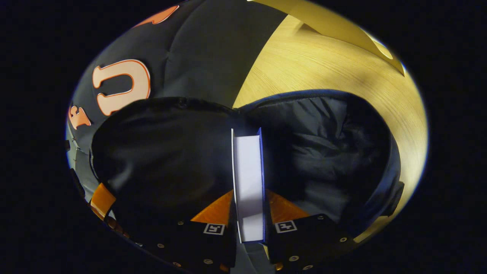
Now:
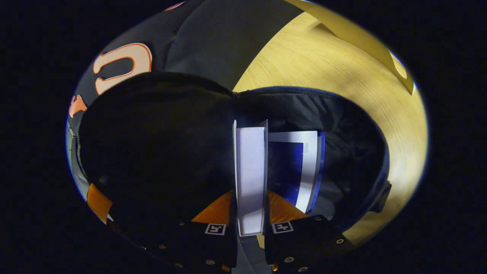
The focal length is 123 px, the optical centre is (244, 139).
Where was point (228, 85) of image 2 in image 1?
[227, 102]
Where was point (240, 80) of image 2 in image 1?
[238, 95]
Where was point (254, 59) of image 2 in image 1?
[249, 72]
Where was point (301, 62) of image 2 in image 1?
[292, 69]
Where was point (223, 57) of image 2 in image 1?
[218, 73]
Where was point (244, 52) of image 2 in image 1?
[238, 66]
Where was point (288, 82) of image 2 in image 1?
[282, 91]
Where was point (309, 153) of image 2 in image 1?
moved
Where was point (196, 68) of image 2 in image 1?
[194, 85]
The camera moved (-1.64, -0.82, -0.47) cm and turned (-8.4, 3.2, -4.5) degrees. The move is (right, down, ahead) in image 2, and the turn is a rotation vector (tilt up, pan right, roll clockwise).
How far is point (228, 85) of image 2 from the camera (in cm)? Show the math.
Match in image 1: (227, 102)
Lens distortion: too large to triangulate
Depth by eye ≈ 50.8 cm
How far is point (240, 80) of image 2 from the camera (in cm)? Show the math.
Match in image 1: (238, 95)
Lens distortion: too large to triangulate
Depth by eye ≈ 48.7 cm
